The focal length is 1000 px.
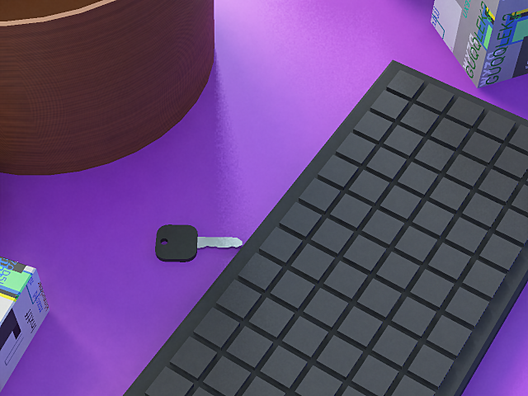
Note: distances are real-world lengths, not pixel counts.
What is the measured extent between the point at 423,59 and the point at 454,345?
0.674ft

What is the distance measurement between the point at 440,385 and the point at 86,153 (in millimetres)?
226

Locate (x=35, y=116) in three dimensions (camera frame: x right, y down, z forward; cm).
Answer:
(-11.7, -4.2, 51.4)

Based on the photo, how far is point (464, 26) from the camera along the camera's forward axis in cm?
58.7

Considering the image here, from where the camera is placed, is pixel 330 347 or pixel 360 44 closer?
pixel 330 347

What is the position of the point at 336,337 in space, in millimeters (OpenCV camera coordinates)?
(34, 66, 475)

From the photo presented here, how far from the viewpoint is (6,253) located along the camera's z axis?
52.3 centimetres

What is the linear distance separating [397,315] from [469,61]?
186 millimetres

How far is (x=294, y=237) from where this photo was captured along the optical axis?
0.510 meters

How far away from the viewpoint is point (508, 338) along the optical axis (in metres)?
0.494

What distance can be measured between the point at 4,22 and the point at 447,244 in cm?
24.2

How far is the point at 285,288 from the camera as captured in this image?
0.491 meters

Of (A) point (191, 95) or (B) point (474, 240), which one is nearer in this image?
(B) point (474, 240)

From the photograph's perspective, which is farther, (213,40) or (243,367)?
(213,40)

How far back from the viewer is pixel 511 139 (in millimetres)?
549

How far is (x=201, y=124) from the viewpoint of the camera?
0.577 metres

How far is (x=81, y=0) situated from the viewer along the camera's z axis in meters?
0.634
